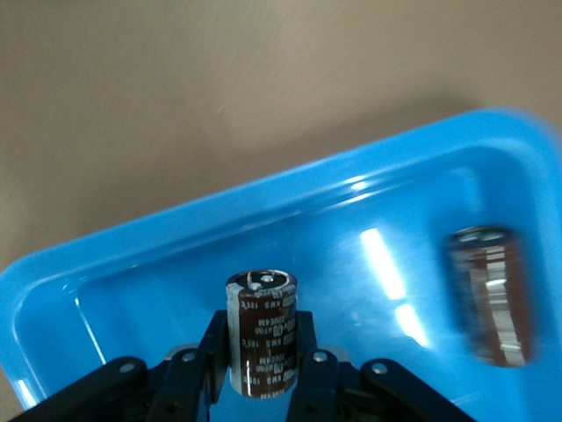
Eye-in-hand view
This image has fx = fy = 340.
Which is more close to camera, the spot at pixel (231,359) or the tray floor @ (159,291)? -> The spot at pixel (231,359)
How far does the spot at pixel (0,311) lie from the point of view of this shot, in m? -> 0.147 m
